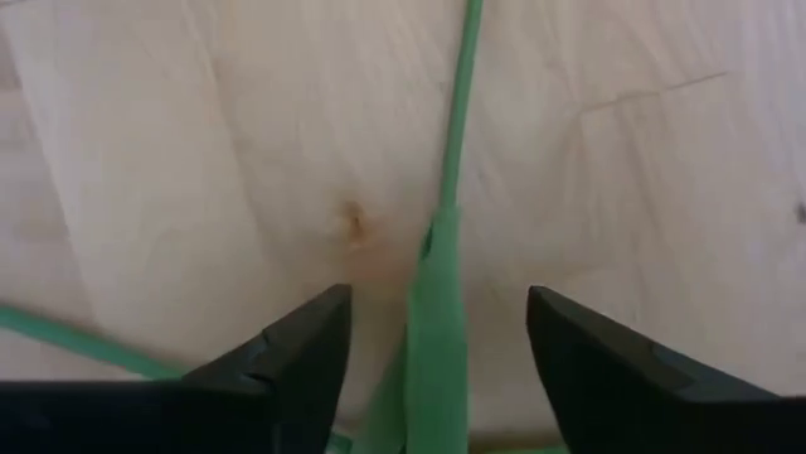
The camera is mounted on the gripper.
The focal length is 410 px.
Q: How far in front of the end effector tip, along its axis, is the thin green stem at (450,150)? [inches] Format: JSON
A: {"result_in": 0.7}
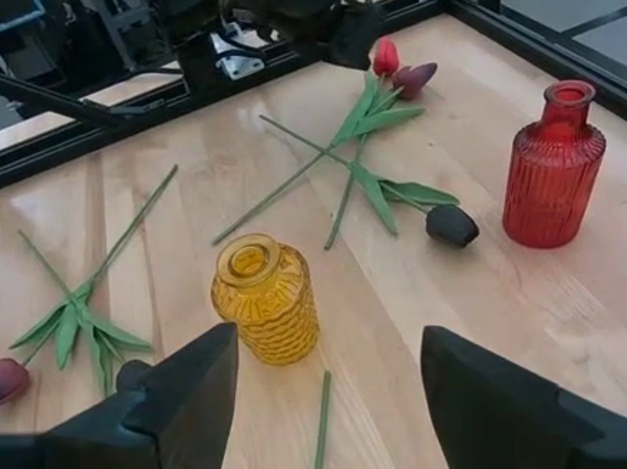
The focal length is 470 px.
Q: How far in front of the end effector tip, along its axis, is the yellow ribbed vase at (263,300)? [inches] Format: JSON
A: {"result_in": 7.2}
